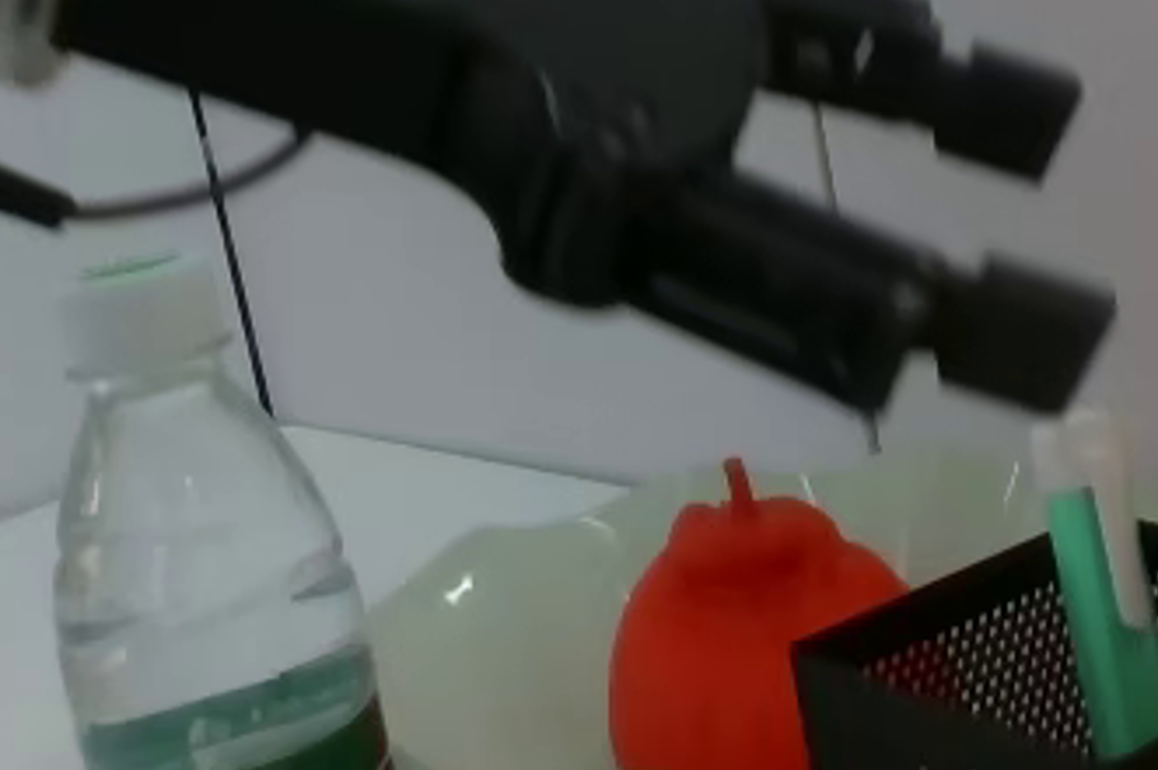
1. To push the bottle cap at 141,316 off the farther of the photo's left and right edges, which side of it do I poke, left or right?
Left
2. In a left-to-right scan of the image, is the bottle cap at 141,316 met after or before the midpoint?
Before
